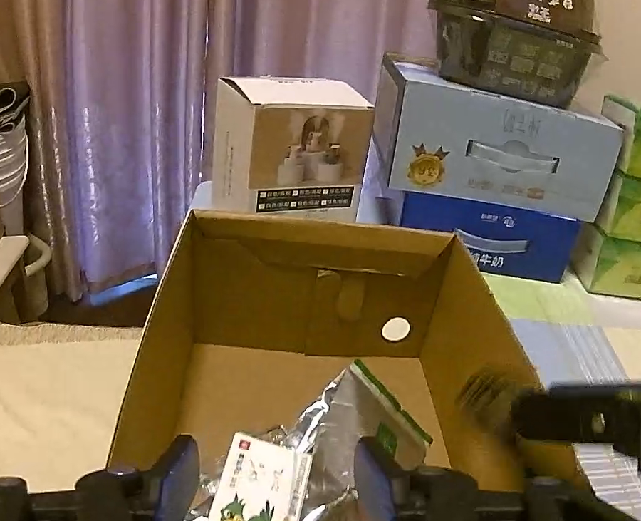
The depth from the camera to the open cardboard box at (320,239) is 401 millimetres.
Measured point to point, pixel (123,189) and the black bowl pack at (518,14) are 1414 millimetres apart.
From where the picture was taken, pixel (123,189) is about 1619 millimetres away.
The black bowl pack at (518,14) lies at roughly 477 millimetres from the camera.
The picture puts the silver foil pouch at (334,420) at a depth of 298 millimetres.
